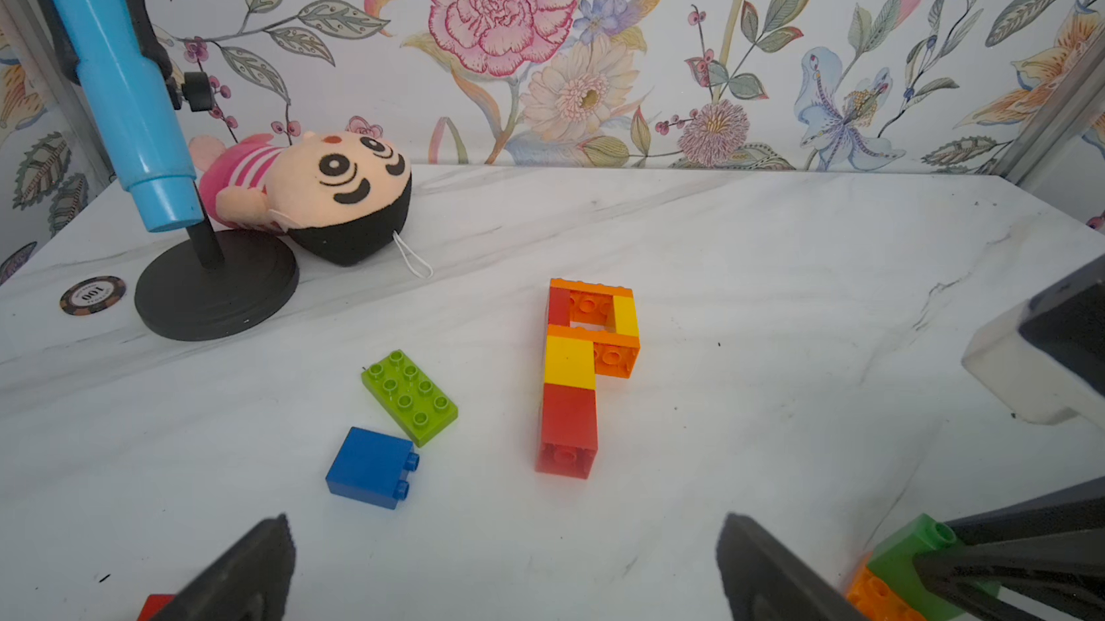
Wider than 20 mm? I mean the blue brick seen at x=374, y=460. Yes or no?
yes
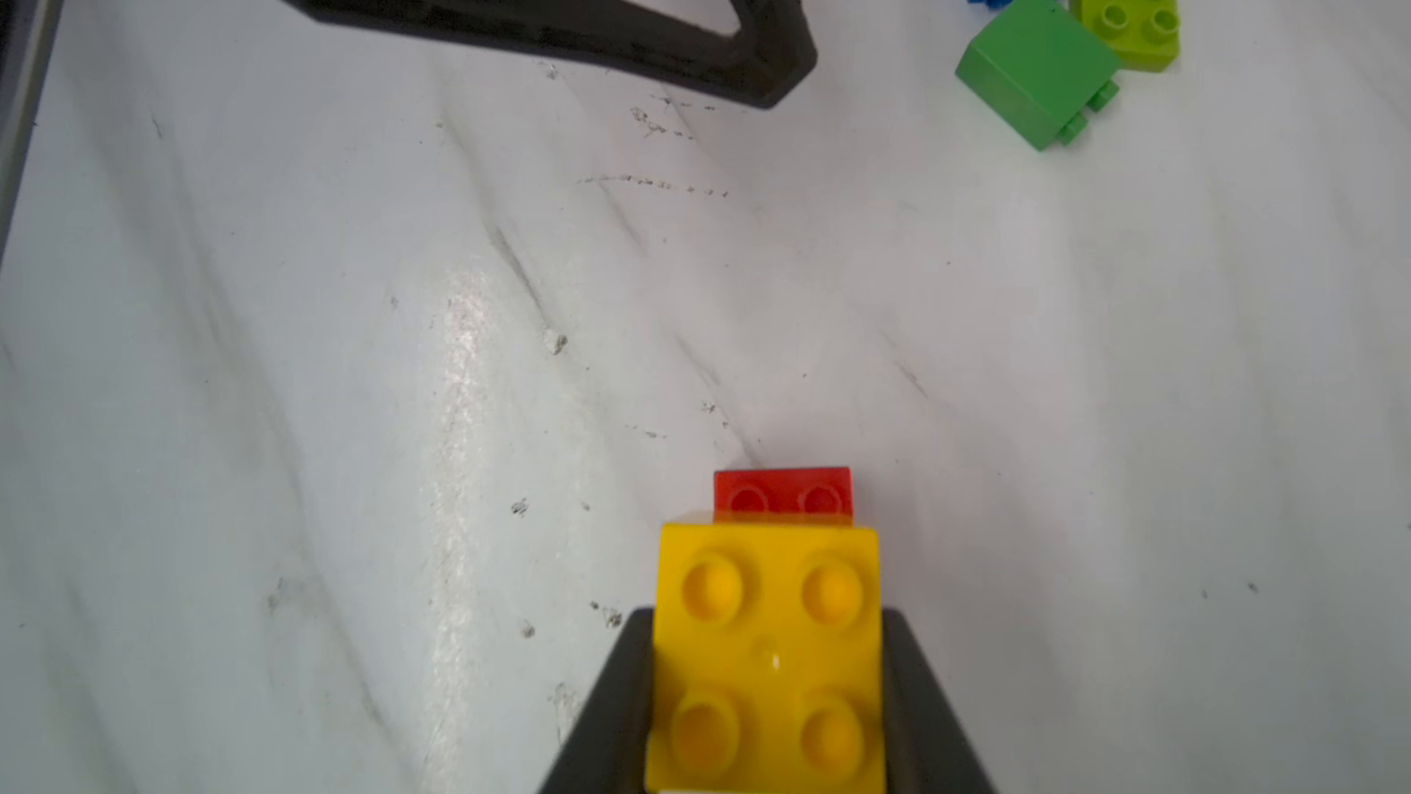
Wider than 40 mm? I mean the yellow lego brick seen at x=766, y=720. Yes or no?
no
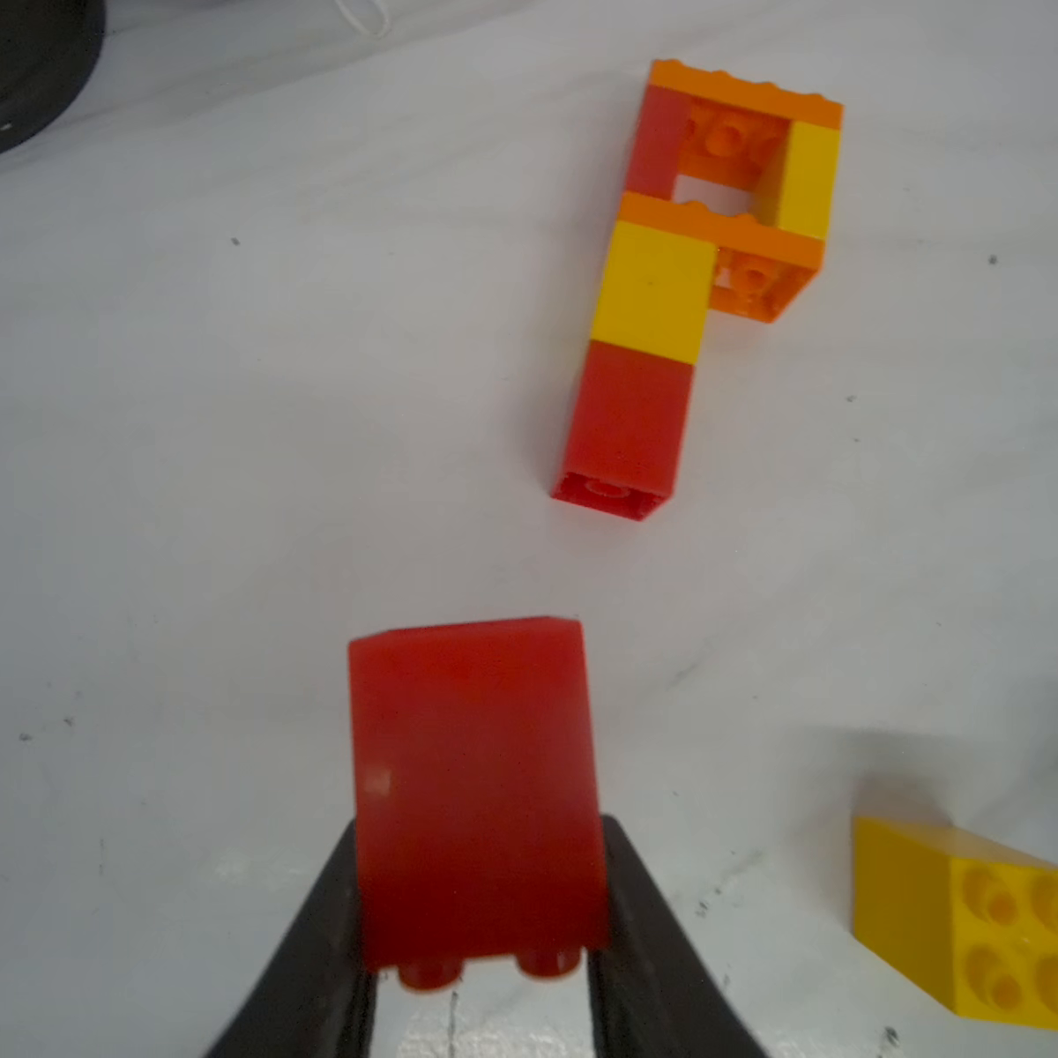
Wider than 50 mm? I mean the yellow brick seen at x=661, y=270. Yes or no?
no
